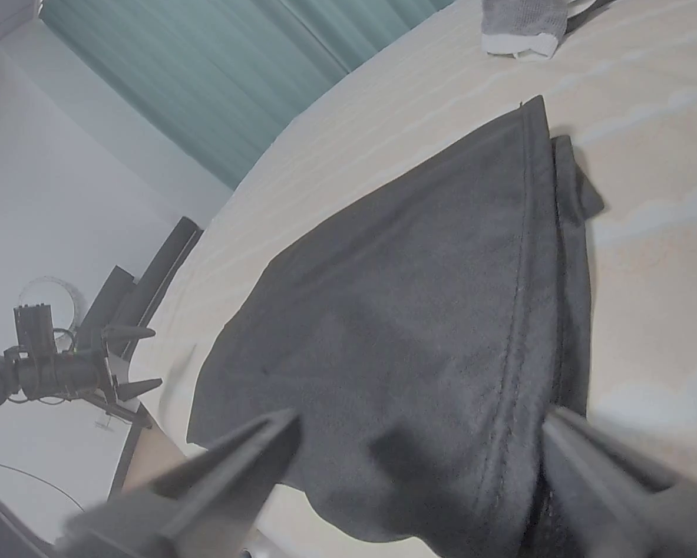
Operator: Is the spot at (341, 493) or the spot at (238, 165) the nearer one?
Robot: The spot at (341, 493).
Operator: The spot at (195, 25) and the spot at (241, 218): which one is nearer to the camera?
Robot: The spot at (241, 218).
Operator: When you look at this photo, can you tell me which of the two, the spot at (571, 431) or the spot at (460, 185), is positioned farther away from the camera that took it?
Robot: The spot at (460, 185).
Operator: Say the depth of the spot at (510, 130).
Robot: 5.9 inches.
